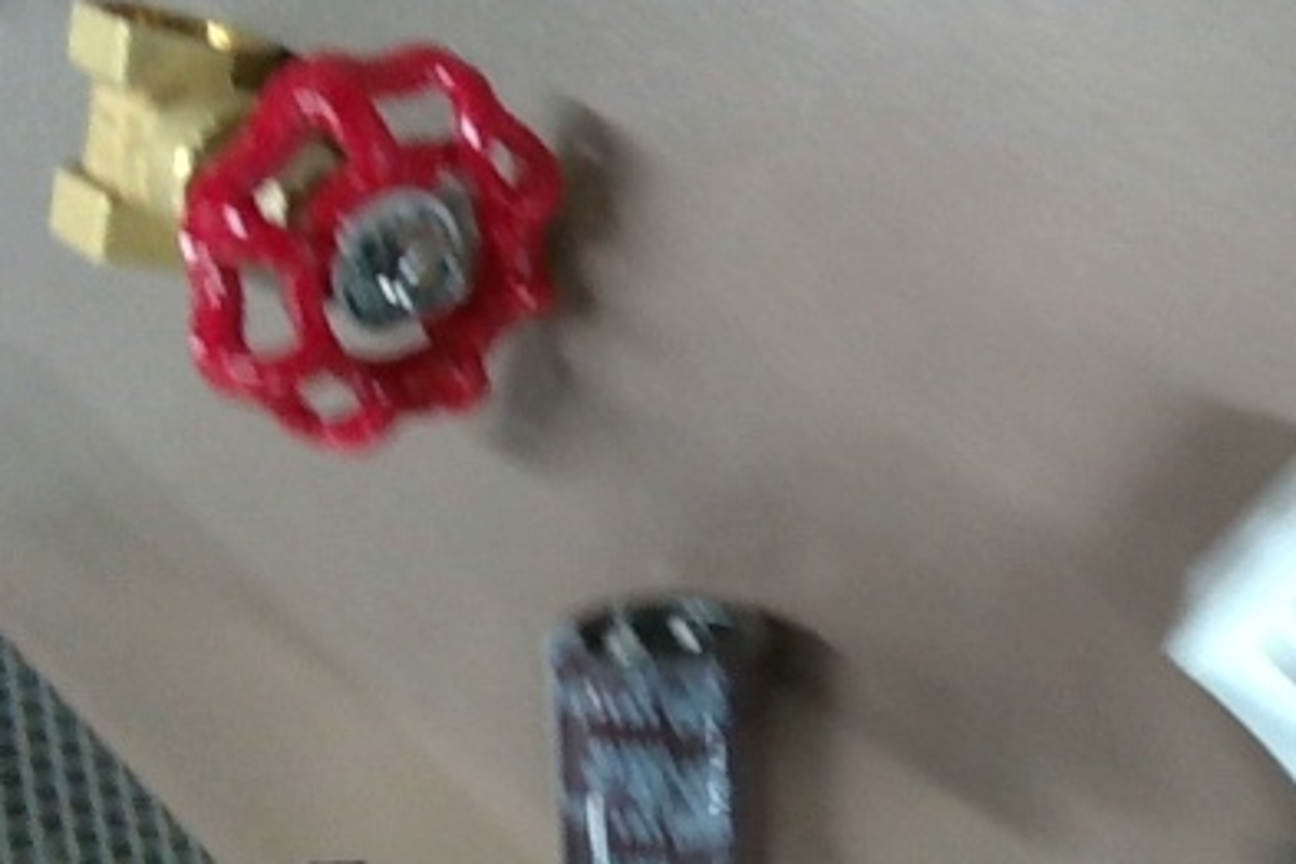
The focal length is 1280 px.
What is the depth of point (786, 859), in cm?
19.4
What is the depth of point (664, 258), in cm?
17.7
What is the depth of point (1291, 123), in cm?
14.8
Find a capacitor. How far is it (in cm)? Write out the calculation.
Position in the image: (657, 789)
Endpoints: (555, 789), (763, 789)
Size in the image = 763 - 555 = 208 px
Actual size ~ 2.9 cm
Depth = focal length * actual size / size in the image = 1280 * 2.9 / 208 = 17.8 cm
